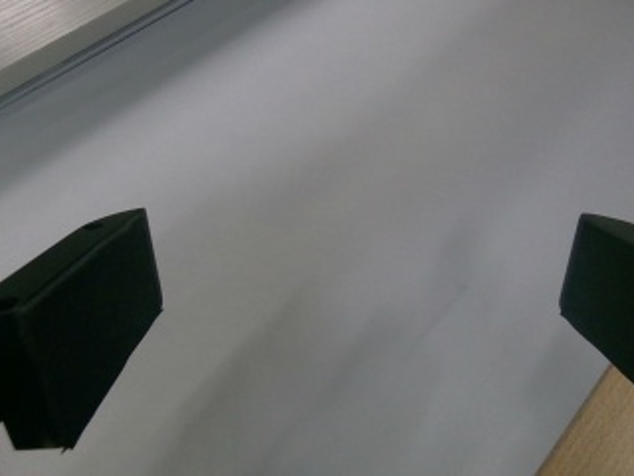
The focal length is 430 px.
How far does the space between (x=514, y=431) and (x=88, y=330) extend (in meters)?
0.11

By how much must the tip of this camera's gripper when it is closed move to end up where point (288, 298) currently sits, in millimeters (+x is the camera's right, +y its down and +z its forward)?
(-23, 17, 28)

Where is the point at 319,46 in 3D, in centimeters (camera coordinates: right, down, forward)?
(0.2, -8.9, 20.1)

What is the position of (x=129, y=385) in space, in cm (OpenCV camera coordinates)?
(-5.5, 4.4, 12.8)

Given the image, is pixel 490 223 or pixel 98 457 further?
pixel 490 223

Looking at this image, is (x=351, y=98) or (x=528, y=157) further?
(x=351, y=98)

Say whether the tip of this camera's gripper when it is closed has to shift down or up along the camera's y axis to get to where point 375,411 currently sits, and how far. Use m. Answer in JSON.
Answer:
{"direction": "down", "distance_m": 0.047}

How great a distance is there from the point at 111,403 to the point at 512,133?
6.68 inches

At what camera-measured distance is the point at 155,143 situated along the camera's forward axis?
176 mm

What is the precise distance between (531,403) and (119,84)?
0.20 m

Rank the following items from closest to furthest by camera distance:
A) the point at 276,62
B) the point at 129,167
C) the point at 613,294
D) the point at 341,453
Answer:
the point at 613,294 < the point at 341,453 < the point at 129,167 < the point at 276,62

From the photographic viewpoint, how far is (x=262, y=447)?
0.12m

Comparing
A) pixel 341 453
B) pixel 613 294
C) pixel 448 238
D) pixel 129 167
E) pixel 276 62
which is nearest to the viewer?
pixel 613 294

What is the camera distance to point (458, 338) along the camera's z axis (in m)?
0.13

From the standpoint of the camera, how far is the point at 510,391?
120 mm

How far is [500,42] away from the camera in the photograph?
0.644 ft

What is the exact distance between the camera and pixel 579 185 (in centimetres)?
15.5

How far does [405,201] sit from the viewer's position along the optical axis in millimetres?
155

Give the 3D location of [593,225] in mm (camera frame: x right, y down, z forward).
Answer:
(53, -2, 80)

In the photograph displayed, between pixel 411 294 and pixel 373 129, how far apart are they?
0.236ft

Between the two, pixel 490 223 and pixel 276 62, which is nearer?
pixel 490 223

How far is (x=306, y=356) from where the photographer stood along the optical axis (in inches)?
5.08

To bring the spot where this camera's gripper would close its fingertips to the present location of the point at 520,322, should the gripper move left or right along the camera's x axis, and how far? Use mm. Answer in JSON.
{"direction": "right", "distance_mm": 49}

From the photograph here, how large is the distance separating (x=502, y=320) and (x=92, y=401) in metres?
0.11

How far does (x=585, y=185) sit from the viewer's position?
155mm

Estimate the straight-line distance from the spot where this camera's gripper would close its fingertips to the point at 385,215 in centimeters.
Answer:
4.4

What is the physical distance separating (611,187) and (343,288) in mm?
107
